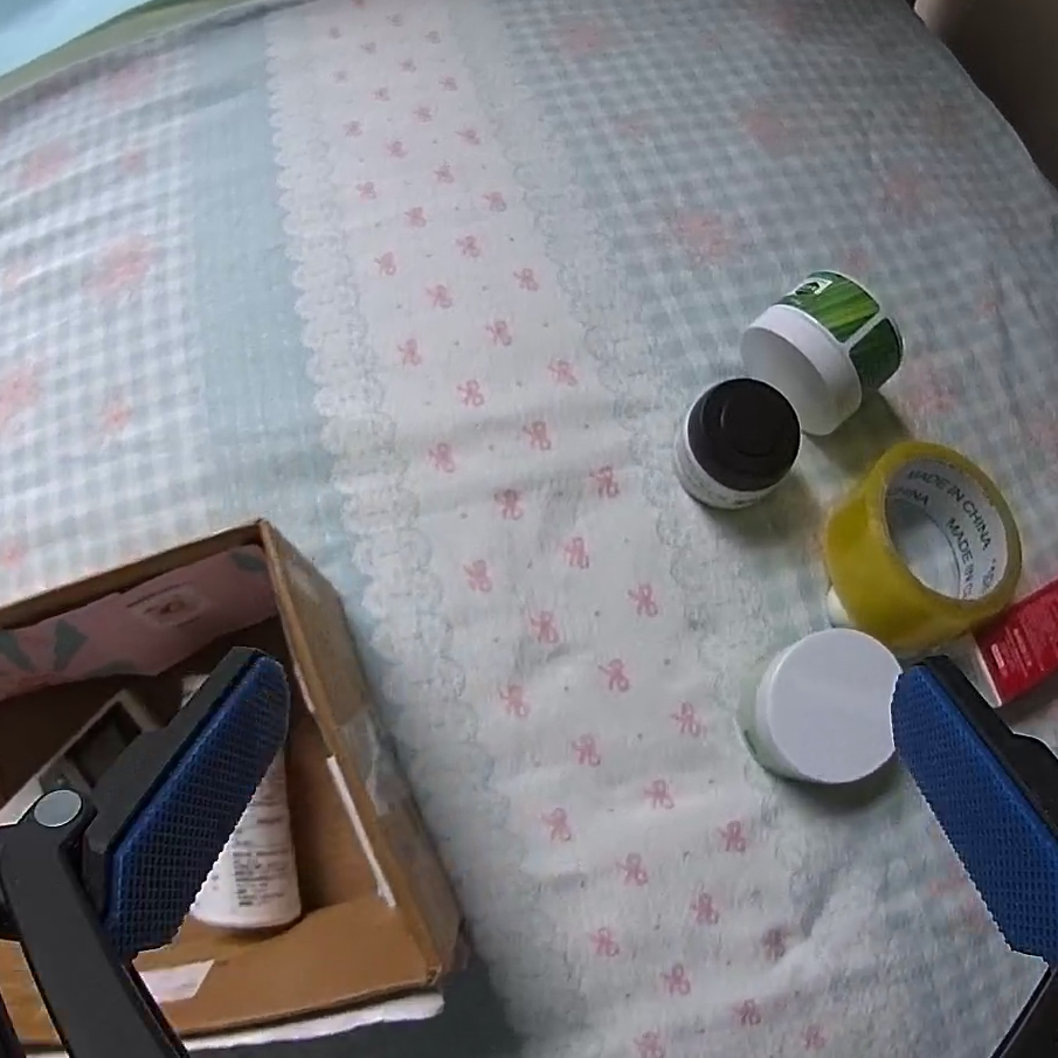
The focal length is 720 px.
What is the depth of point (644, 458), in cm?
35.4
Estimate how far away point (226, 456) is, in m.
0.334
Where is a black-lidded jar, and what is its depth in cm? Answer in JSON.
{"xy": [739, 436], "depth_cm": 32.2}
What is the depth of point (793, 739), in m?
0.278
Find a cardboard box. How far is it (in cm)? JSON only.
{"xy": [30, 689], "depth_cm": 26.7}
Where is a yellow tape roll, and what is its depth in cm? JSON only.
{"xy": [920, 546], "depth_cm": 34.8}
